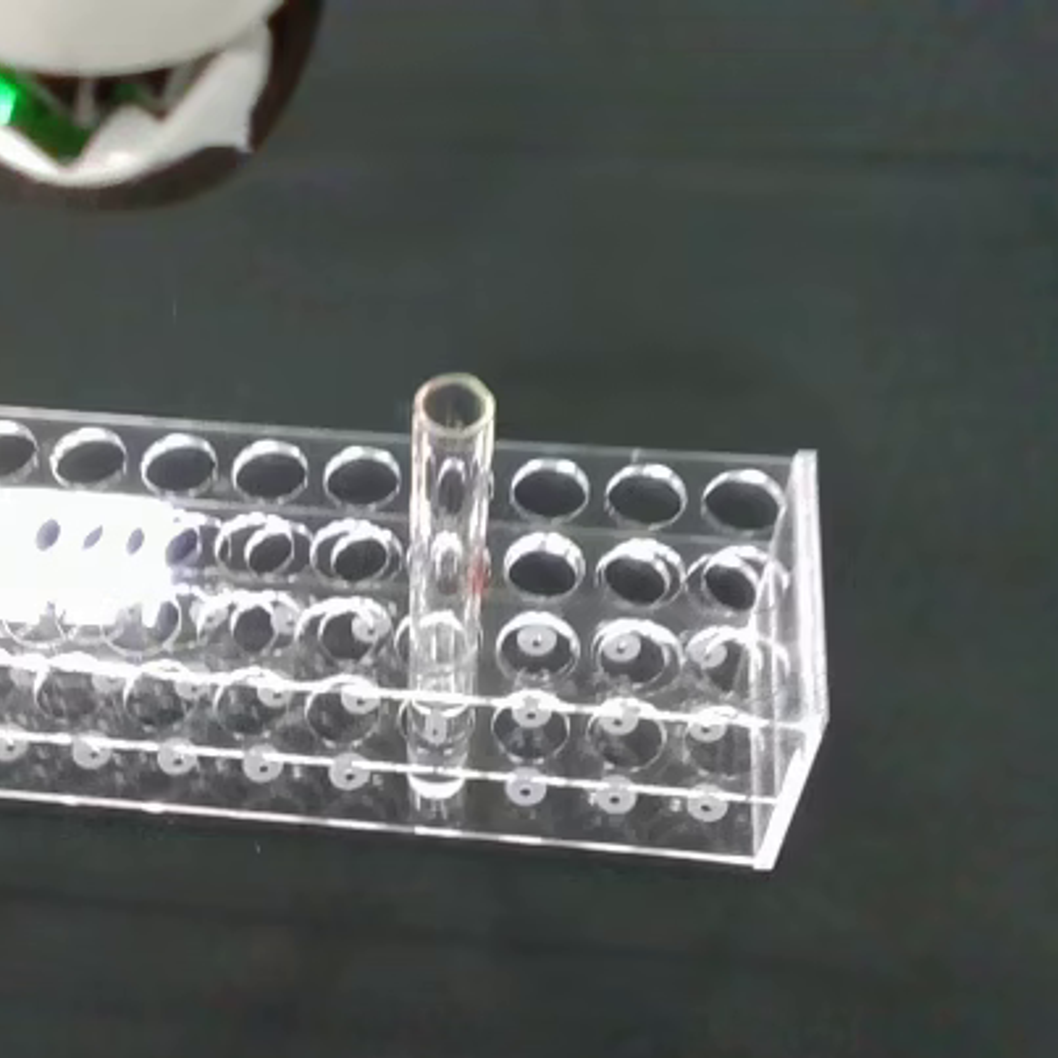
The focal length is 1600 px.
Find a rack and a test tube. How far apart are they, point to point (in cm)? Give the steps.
Rack: pixel (297, 634), depth ≈ 39.7 cm
Test tube: pixel (447, 578), depth ≈ 36.2 cm
Difference in the image plane ≈ 3.7 cm
Depth difference = 39.7 - 36.2 = 3.5 cm
Distance = √(difference in the image plane² + depth difference²) = √(3.7² + 3.5²) = 5.1 cm
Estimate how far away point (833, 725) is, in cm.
44.3
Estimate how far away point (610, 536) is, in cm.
39.6
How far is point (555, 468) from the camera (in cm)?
41.0
